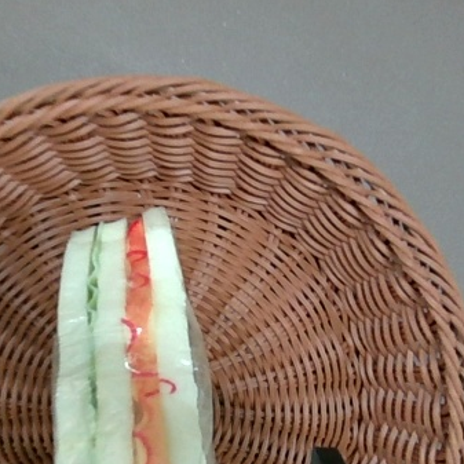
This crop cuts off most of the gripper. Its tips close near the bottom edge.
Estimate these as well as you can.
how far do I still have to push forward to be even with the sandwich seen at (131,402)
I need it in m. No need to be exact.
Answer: About 0.01 m.
